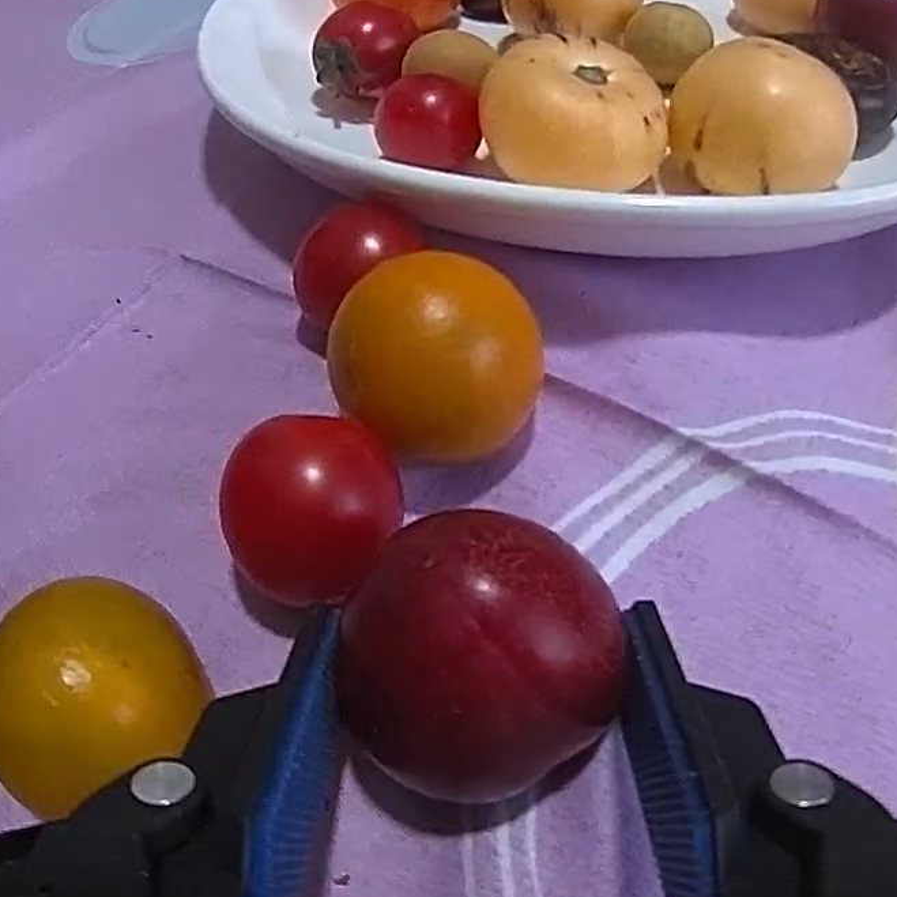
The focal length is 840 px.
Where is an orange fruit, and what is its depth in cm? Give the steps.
Pixel: (434, 355)
Edges: (351, 286), (526, 426)
Span in pixels = sqrt((526 - 351)^2 + (426 - 286)^2) = 224 px
Physical span ≈ 3.9 cm
Distance = focal length * physical span / span in pixels = 840 * 3.9 / 224 = 14.6 cm
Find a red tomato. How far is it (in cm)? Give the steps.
Pixel: (312, 508)
Edges: (252, 588), (359, 422)
Span in pixels = sqrt((359 - 252)^2 + (588 - 422)^2) = 197 px
Physical span ≈ 3.1 cm
Distance = focal length * physical span / span in pixels = 840 * 3.1 / 197 = 13.2 cm
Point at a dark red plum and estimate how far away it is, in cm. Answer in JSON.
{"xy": [479, 655], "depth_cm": 9.8}
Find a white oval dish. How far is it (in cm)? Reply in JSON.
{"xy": [629, 233], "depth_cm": 15.9}
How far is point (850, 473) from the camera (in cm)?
15.1
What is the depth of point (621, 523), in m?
0.148
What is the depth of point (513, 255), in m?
0.192
